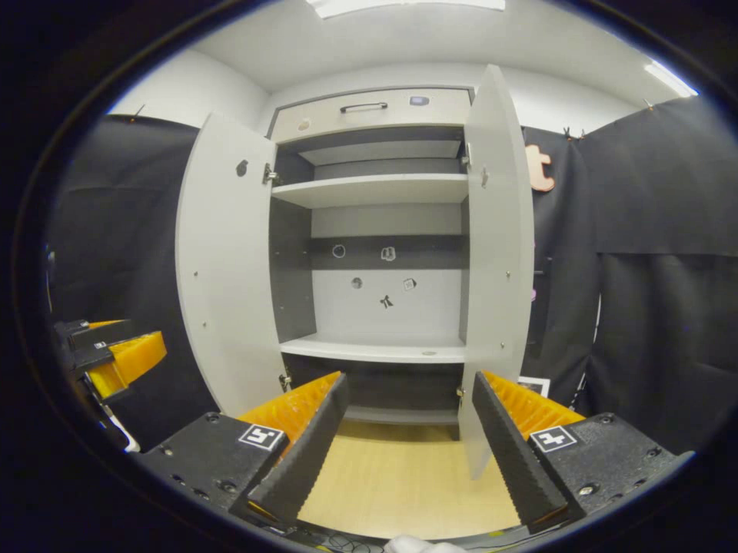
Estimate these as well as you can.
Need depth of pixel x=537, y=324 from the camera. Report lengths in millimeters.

~918 mm.

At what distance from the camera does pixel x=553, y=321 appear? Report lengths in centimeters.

~89 cm.

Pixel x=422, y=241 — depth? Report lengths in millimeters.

~779 mm.

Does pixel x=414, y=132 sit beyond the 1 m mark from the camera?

No.

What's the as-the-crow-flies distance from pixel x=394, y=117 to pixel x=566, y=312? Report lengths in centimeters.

~114 cm.

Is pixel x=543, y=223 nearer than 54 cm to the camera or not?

No.

